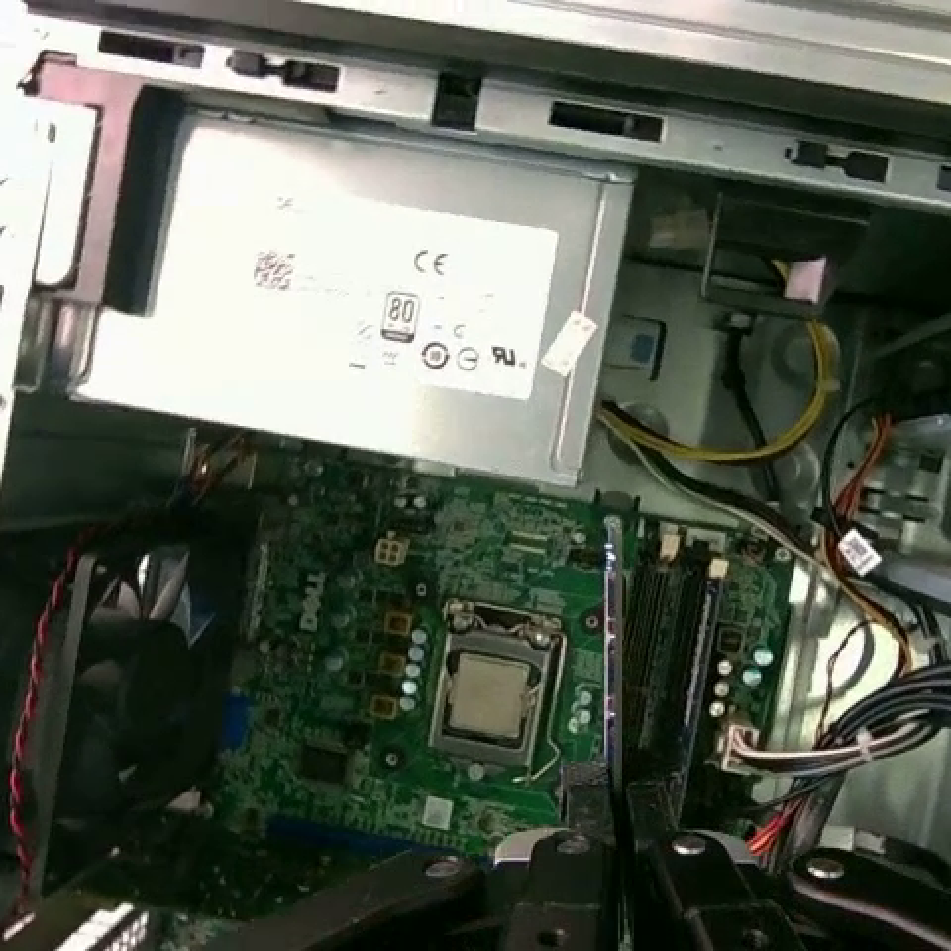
Tell me if the CPU socket located at (498, 674) would slide into a 100 mm opening without touching the sides. Yes or no?
Yes.
Estimate the camera's range to the motherboard located at (415, 698). Measure in mm. Number only.
338
Let me know the depth of the CPU socket located at (498, 674). Measure in mm. Number only.
332
